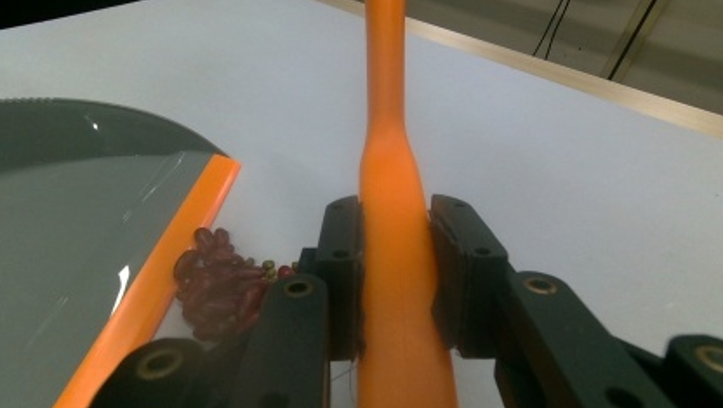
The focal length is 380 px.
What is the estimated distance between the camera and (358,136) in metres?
0.26

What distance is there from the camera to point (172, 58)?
330 mm

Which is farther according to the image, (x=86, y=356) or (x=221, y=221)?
(x=221, y=221)

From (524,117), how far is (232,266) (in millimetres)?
243

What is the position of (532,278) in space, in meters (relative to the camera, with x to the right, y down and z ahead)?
(0.032, 0.014, 0.072)

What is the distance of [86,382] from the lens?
13.8 centimetres

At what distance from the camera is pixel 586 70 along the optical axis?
1.24m

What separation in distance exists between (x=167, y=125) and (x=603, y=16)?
1.35m

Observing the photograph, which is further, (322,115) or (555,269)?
(322,115)

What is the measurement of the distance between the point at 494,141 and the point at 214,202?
192 mm

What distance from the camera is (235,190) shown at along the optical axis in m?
0.22

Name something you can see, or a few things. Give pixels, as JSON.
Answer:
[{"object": "orange brush handle", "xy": [388, 171]}]

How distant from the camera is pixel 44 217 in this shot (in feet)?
0.63

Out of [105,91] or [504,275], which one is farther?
[105,91]

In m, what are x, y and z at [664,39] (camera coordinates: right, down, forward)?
(0.893, -0.486, 1.106)

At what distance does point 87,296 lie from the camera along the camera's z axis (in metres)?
0.16

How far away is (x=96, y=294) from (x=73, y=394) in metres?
0.04

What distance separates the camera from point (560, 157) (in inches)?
10.28
